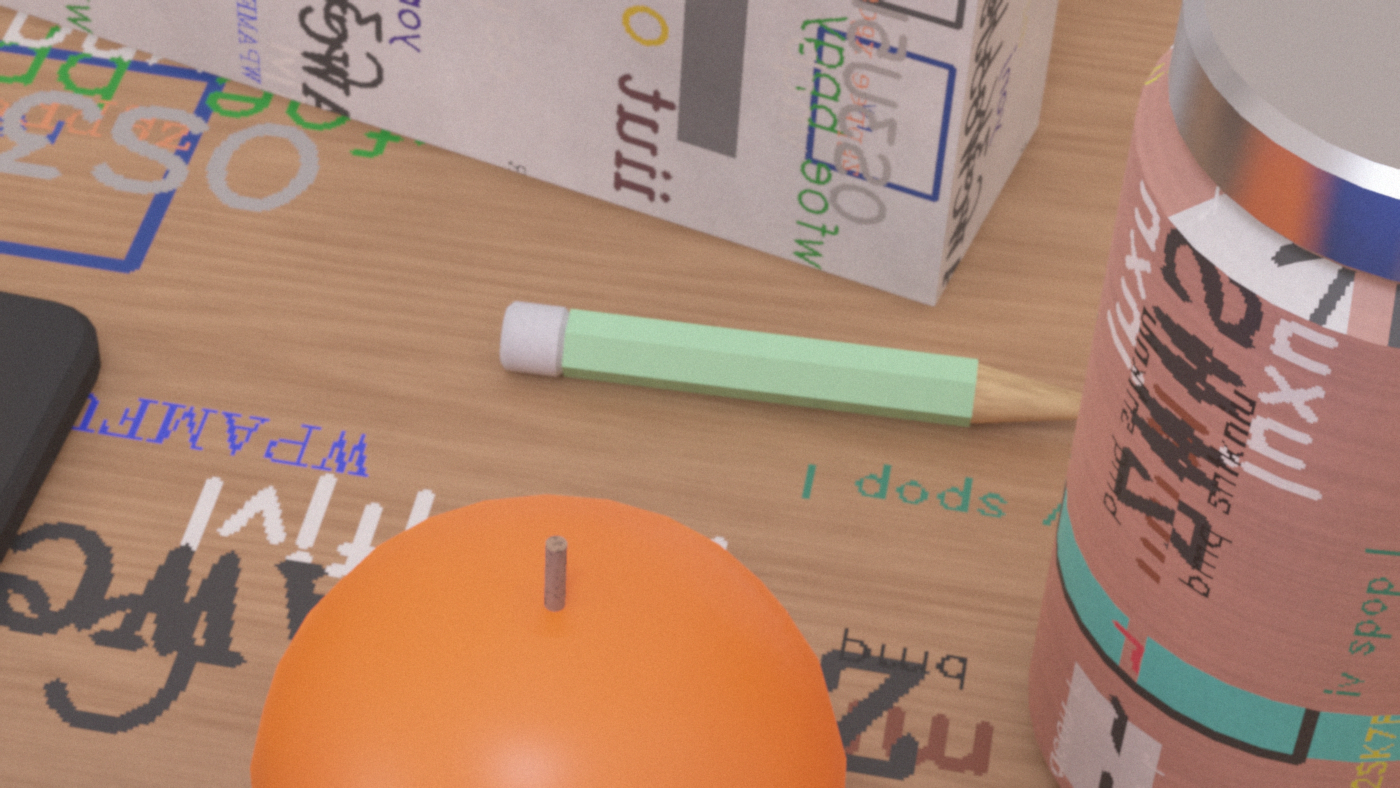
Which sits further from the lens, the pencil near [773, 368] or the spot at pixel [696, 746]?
The pencil near [773, 368].
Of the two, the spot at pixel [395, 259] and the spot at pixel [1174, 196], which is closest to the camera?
The spot at pixel [1174, 196].
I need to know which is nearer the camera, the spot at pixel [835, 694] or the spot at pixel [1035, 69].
The spot at pixel [835, 694].
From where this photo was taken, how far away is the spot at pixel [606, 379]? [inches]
Around 18.7 inches.
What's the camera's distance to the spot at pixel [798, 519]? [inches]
Around 18.0 inches.
